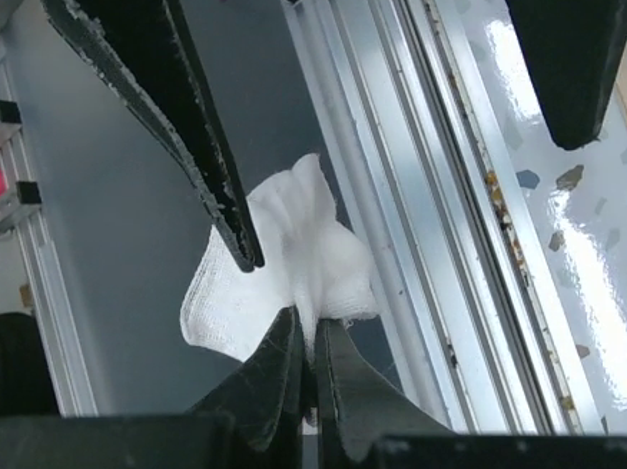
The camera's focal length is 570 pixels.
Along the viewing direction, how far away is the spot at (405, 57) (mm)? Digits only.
402
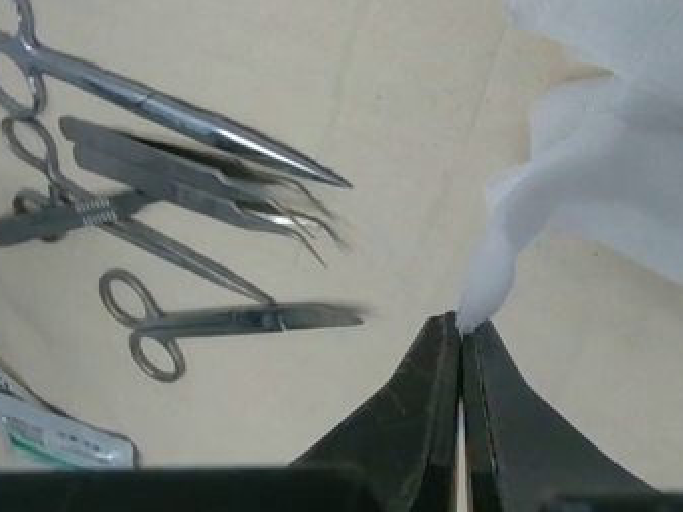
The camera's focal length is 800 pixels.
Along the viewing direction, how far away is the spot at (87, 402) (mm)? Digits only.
400
